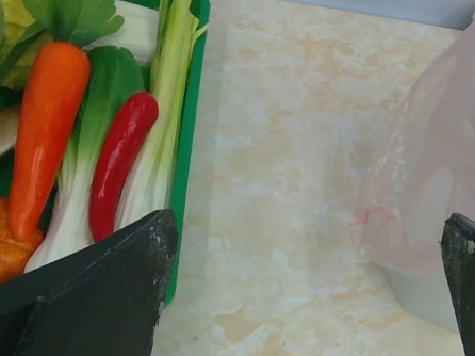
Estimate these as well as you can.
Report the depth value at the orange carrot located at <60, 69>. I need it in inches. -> 15.3
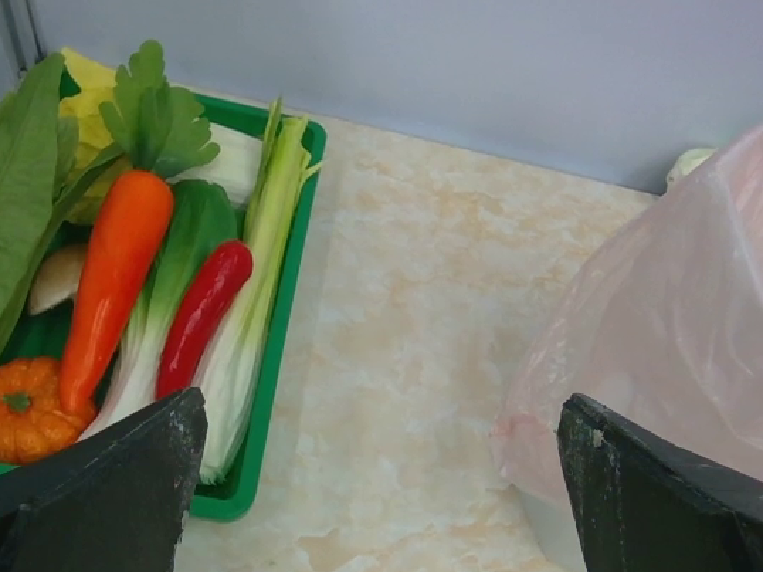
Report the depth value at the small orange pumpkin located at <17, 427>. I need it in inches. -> 14.3
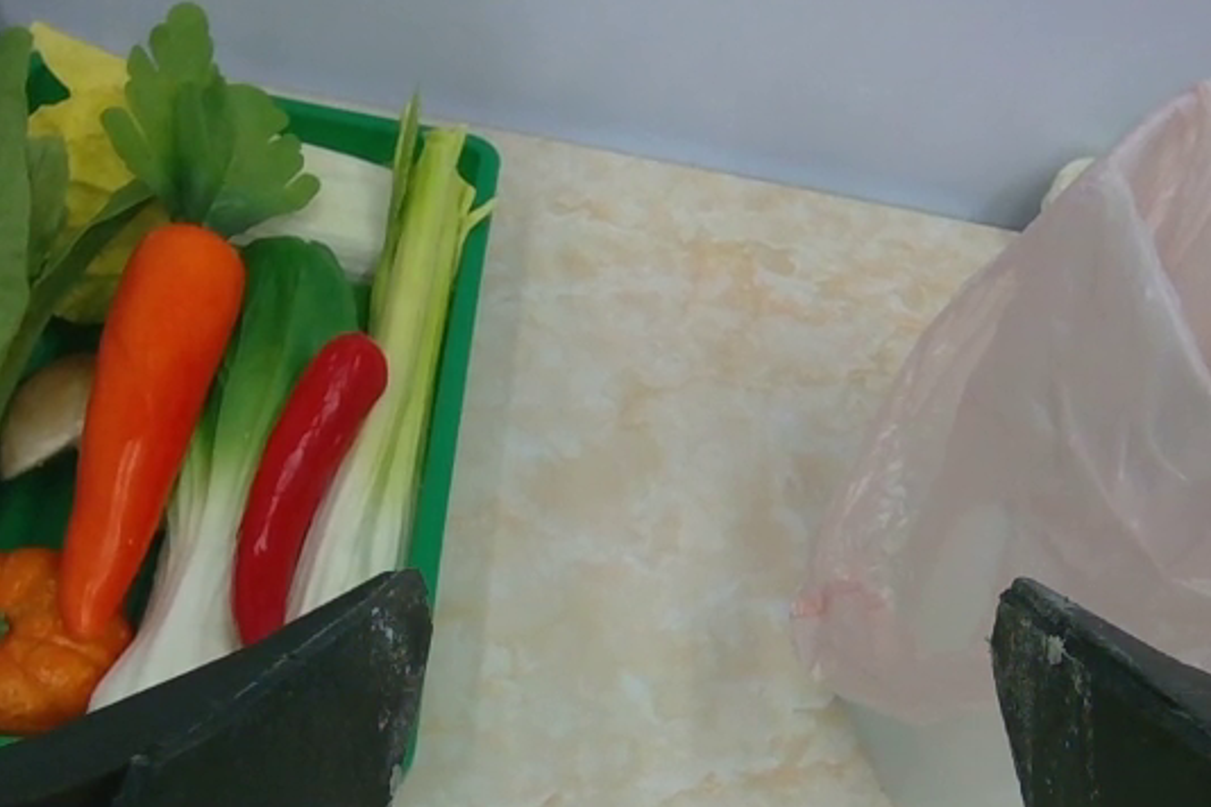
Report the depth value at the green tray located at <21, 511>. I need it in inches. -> 16.0
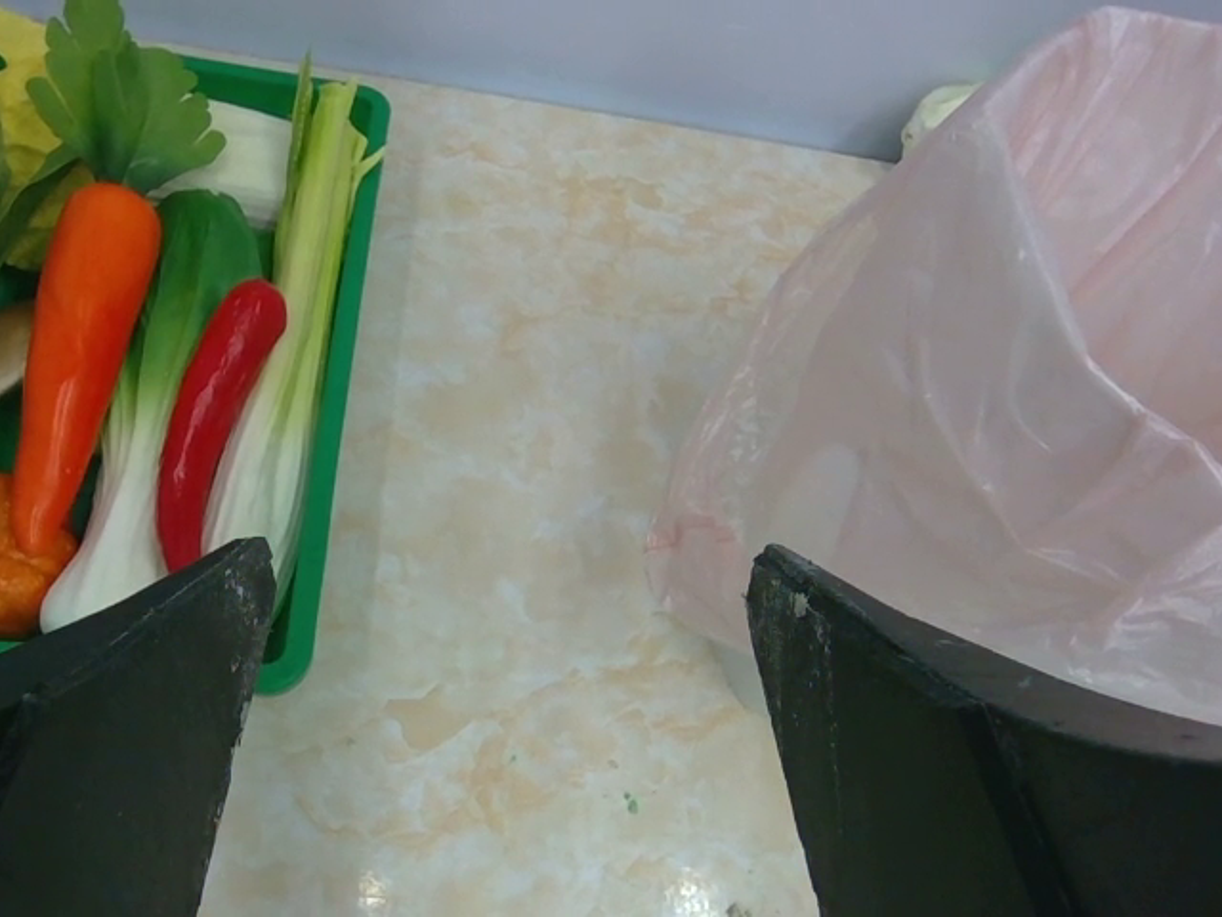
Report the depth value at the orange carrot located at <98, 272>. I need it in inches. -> 14.4
